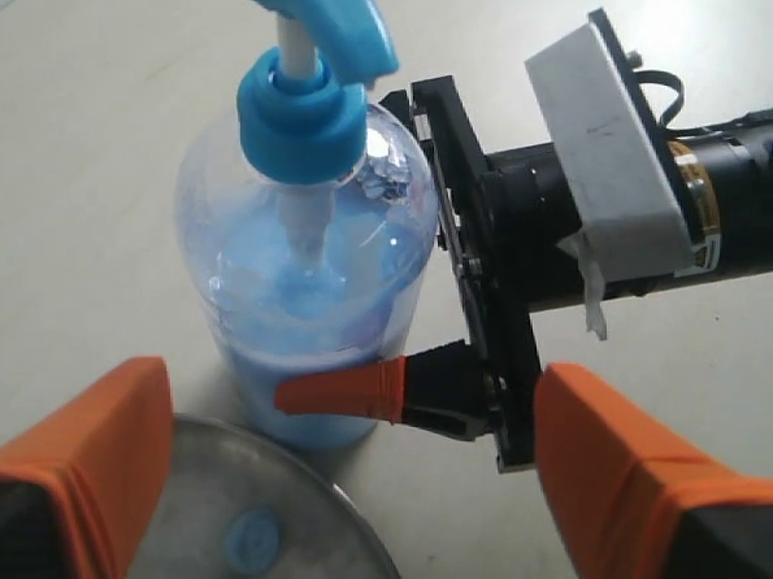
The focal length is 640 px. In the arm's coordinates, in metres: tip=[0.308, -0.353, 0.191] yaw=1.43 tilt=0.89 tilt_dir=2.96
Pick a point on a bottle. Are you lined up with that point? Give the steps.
Bottle: pixel (266, 251)
Spot straight below the gripper: (332, 536)
Error right in the picture ≈ -0.023 m
Error up in the picture ≈ 0.046 m
Picture right, in the arm's axes = (cos(yaw), sin(yaw)) = (cos(1.43), sin(1.43)) = (0.140, 0.990)
Picture up, in the arm's axes = (-sin(yaw), cos(yaw)) = (-0.990, 0.140)
Move = error right · picture right + error up · picture up = -0.023 · (0.140, 0.990) + 0.046 · (-0.990, 0.140) = (-0.049, -0.016) m
Goal = tip + move = (0.308, -0.353) + (-0.049, -0.016) = (0.259, -0.369) m
Distance to move = √((-0.049)² + (-0.016)²) = 0.052 m
Lined up (within 0.02 m)? 0.052 ≥ 0.02, so no
